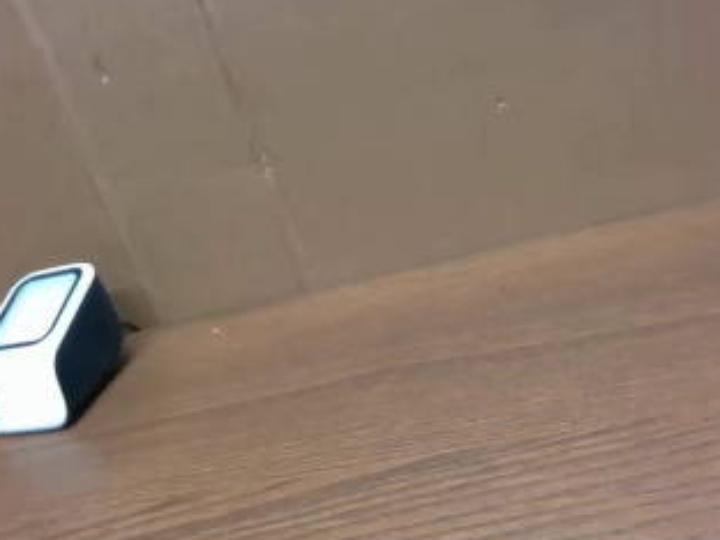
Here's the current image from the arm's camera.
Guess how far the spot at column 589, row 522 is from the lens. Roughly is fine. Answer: The depth is 33cm.
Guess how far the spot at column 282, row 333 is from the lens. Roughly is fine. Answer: The depth is 61cm.
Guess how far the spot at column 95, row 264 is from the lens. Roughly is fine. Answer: The depth is 68cm.
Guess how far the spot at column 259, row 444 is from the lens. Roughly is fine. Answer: The depth is 47cm.
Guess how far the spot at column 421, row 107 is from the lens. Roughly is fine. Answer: The depth is 59cm.
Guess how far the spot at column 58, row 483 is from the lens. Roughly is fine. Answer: The depth is 49cm.
